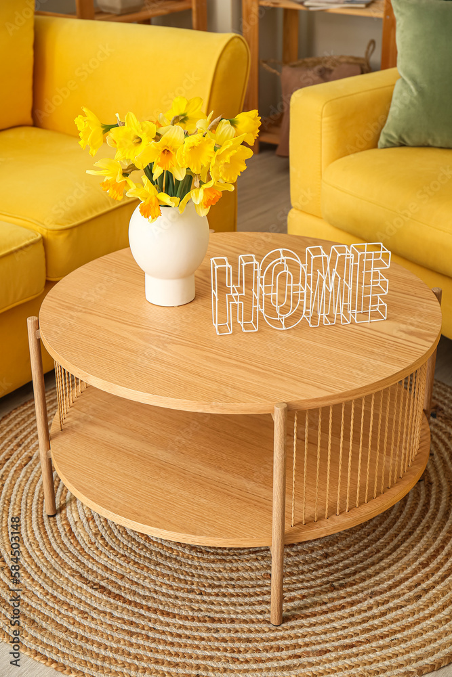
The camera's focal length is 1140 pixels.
Prompt: What does the white ceramic vase measure across?
a: 0.04 m
b: 0.07 m
c: 0.02 m
d: 0.15 m
Response: d: 0.15 m

Prompt: Can u tell how long the table lower shelf is
a: 0.71 m
b: 1.49 m
c: 3.11 m
Response: a: 0.71 m

Prompt: Longest side of the wooden table top — how long?
a: 0.41 m
b: 0.76 m
Response: b: 0.76 m

